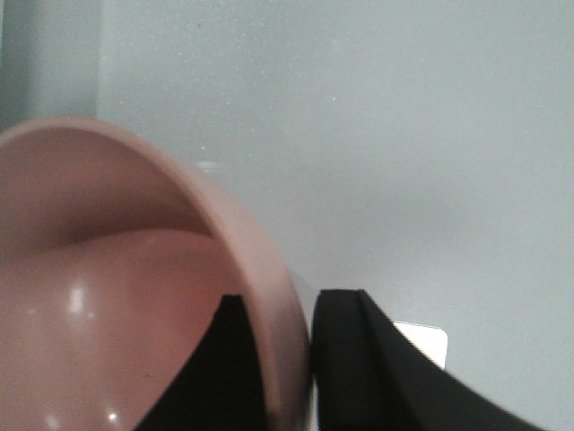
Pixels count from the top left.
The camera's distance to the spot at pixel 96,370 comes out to 16.0 centimetres.
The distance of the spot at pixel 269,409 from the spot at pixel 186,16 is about 16.1 centimetres.
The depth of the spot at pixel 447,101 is 17.7 centimetres.
